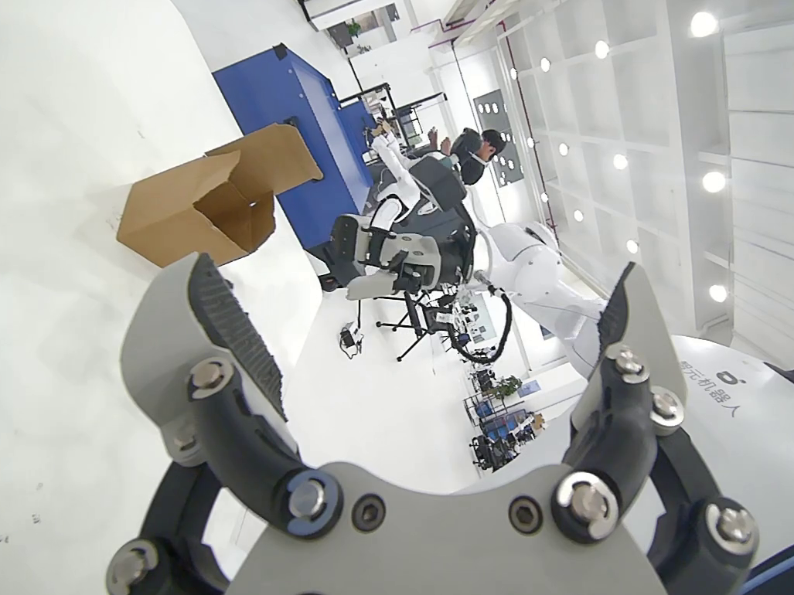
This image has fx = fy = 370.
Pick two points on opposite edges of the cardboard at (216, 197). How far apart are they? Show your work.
Actual size: about 10.7 cm
Opposite edges: (199, 158), (241, 256)
Size in pixels = sqrt((241 - 199)^2 + (256 - 158)^2) = 107 px
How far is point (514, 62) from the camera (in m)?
6.623
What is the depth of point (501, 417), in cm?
576.9
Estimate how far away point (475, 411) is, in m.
5.844
